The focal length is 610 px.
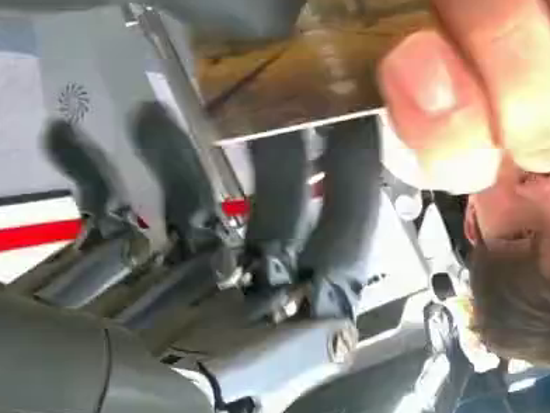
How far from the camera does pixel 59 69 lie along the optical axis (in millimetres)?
1470

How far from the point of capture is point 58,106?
4.812 ft

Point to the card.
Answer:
[324,13]

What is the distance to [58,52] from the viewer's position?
1474mm

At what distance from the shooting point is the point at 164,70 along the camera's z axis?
197.0cm
